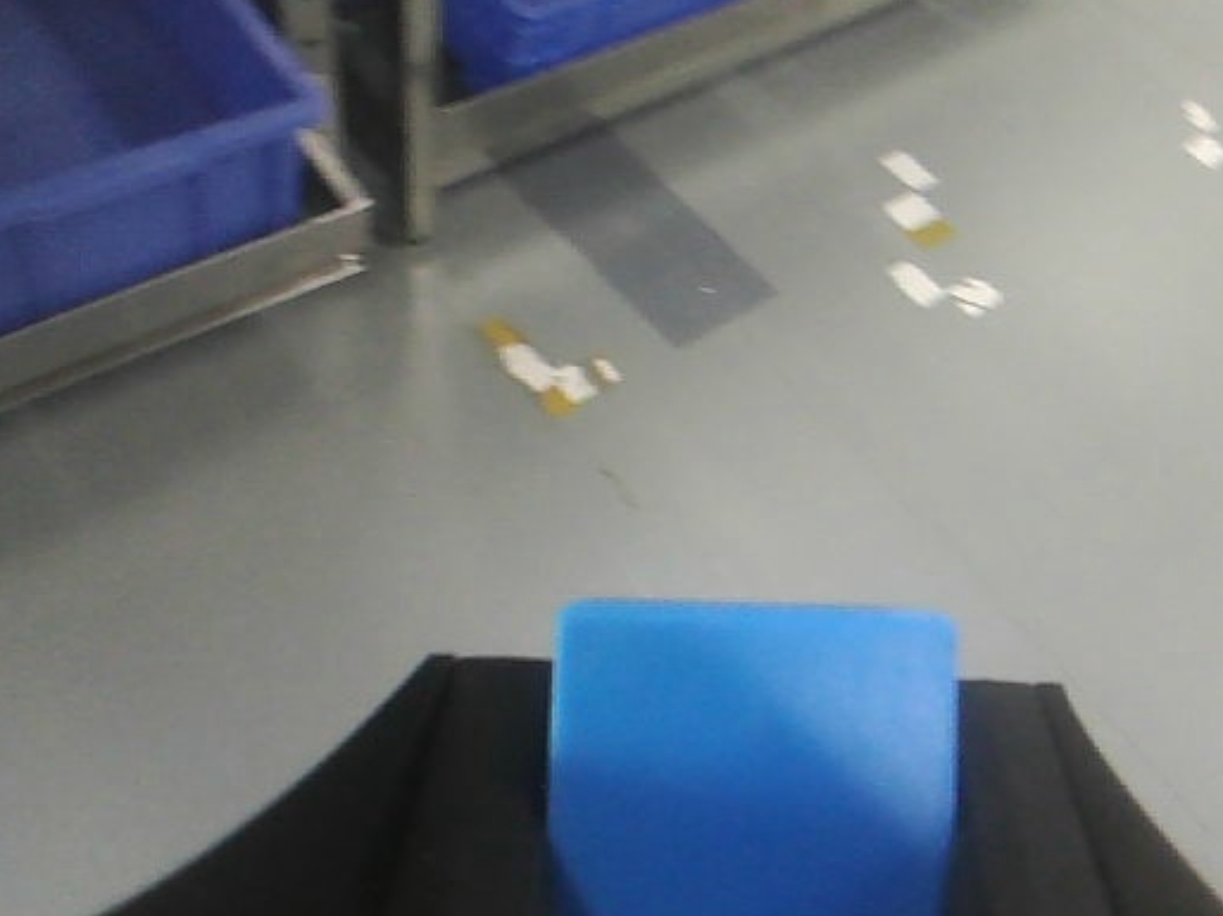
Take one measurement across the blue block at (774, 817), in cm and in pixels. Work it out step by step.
True size: about 3.3 cm
Edges: (551, 813), (956, 821)
Size in pixels = sqrt((956 - 551)^2 + (821 - 813)^2) = 405 px
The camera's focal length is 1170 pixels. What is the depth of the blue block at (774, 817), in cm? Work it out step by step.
Depth = focal length * true size / size in pixels = 1170 * 3.3 / 405 = 9.5 cm
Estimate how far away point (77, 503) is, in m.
1.167
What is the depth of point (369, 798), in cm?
8.8
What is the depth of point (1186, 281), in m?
1.576
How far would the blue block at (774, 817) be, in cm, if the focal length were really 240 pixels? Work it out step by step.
Depth = focal length * true size / size in pixels = 240 * 3.3 / 405 = 2.0 cm
